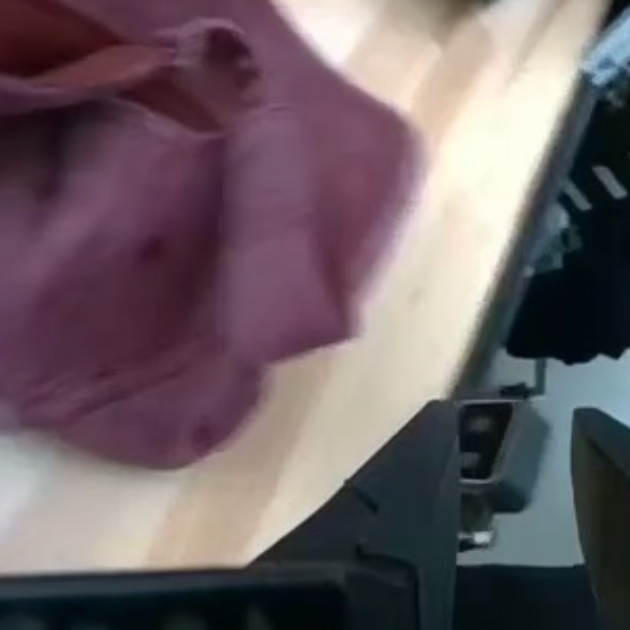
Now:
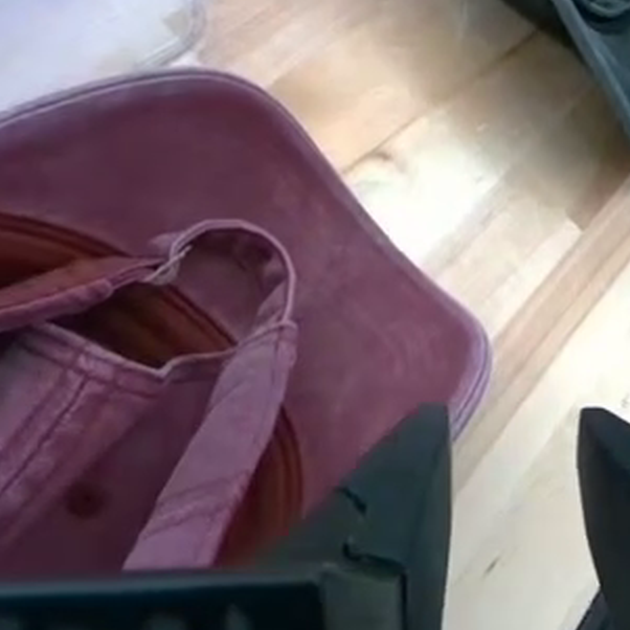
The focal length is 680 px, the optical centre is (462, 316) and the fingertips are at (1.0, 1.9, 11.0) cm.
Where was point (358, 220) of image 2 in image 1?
[294, 29]
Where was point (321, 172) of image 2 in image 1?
out of view
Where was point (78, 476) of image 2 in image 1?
[161, 219]
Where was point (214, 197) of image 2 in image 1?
out of view
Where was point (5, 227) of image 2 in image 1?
[46, 8]
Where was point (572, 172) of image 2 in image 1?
[431, 1]
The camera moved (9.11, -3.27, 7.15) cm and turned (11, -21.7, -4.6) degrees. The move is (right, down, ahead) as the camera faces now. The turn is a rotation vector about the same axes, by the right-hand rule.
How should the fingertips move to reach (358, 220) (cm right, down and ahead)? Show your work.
In image 1: (294, 29)
Lens distortion: small
Without the rotation = (294, 29) rotated by (-11, 21.7, 4.6) degrees = (575, 175)
Shift in x = 575 - 358 = 217 px
Pixels from centre = 575 - 462 = 113 px
Depth = (focal length × move right - pixels from centre × move ahead) / shift = (680 × 9.11 - 113 × 7.15) / 217 = (6194.8 - 807.95) / 217 = 5386.85 / 217 = 24.8 cm
Right of the camera = (x - centre x) × depth / focal length = (358 - 462) × 24.8 / 680 = -3.8 cm
Down from the camera = (y - centre y) × depth / focal length = (220 - 316) × 24.8 / 680 = -3.5 cm
From the fingertips = (right, down, depth) - fingertips = (-3.8, -3.5, 24.8) - (1.0, 1.9, 11.0) = (-4.8, -5.4, 13.8) cm
Would the fingertips close on that exact spot? no
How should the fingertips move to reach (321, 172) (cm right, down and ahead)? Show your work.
In image 1: out of view, so can't triangulate
Estimated depth ≈ 25.0 cm
Right of the camera = (x - centre x) × depth / focal length = (321 - 462) × 25.0 / 680 = -5.2 cm
Down from the camera = (y - centre y) × depth / focal length = (172 - 316) × 25.0 / 680 = -5.3 cm
From the fingertips = (right, down, depth) - fingertips = (-5.2, -5.3, 25.0) - (1.0, 1.9, 11.0) = (-6.2, -7.2, 14.0) cm
Would the fingertips close on that exact spot? no
